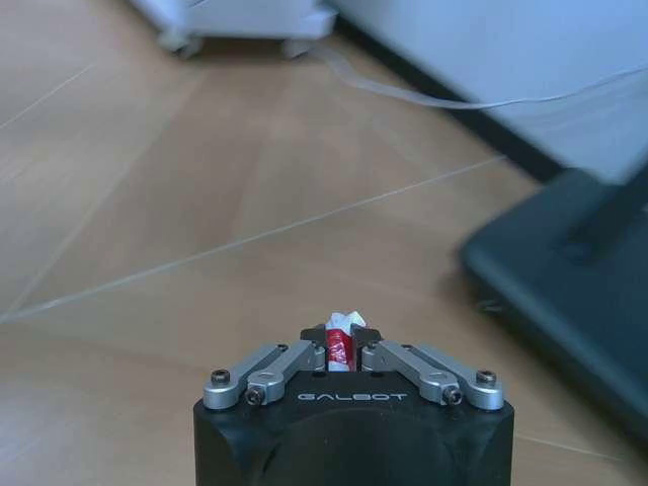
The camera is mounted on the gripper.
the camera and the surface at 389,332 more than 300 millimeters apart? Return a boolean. true
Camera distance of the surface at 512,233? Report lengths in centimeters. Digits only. 45.0
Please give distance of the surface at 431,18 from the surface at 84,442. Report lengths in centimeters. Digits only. 93.6
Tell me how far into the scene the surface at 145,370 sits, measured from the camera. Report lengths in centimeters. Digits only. 31.0
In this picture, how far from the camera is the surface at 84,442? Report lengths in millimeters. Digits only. 265
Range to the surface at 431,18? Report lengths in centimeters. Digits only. 84.3
